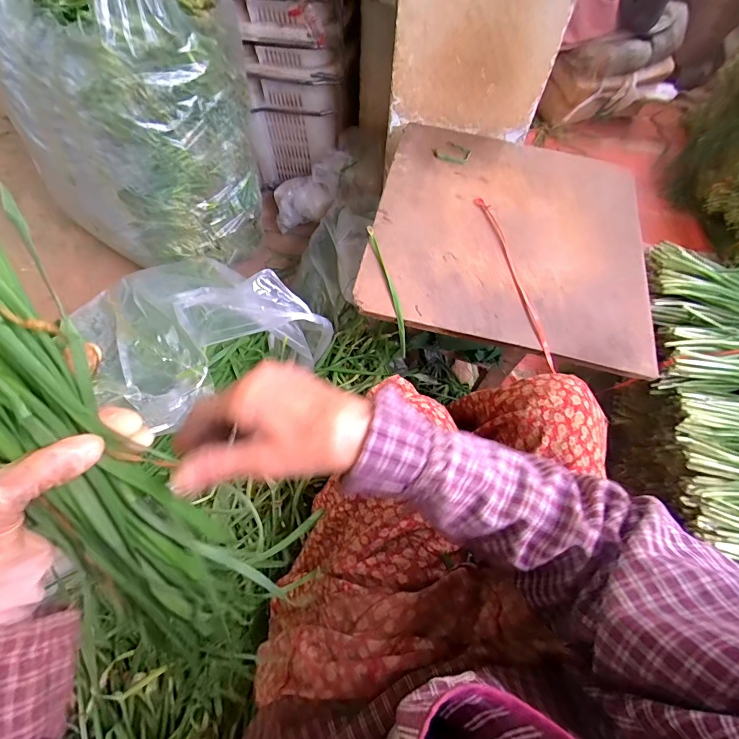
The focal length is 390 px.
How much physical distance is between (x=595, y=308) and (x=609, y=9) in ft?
4.54

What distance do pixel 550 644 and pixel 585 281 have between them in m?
0.48

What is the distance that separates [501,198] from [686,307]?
36.5 centimetres

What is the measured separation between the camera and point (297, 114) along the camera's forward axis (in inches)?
40.54

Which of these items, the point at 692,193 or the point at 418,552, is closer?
the point at 418,552

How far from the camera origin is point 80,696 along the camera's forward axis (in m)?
0.44

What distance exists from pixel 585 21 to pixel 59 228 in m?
1.88

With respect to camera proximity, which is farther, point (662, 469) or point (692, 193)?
point (692, 193)

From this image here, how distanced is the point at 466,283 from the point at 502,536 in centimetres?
38.8

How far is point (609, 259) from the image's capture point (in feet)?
2.04

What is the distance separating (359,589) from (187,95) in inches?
32.15

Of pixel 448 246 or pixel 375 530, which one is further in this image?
pixel 448 246

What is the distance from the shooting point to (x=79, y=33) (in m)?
0.61

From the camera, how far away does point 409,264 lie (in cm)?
58.6

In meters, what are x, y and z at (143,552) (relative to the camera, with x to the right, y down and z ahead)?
(-0.163, 0.132, 0.283)

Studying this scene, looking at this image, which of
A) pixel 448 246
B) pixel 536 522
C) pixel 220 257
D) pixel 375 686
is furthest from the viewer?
pixel 220 257

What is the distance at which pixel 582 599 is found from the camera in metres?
0.26

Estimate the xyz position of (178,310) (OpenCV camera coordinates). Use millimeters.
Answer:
(-291, -90, 598)

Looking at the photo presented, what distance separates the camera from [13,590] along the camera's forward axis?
8.61 inches

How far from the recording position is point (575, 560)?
265mm

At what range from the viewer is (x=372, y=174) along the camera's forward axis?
1050 mm

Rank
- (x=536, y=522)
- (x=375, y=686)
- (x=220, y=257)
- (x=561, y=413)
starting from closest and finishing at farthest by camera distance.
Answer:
(x=536, y=522), (x=375, y=686), (x=561, y=413), (x=220, y=257)

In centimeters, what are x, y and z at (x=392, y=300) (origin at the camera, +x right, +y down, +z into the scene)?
(3.1, -9.6, 54.9)
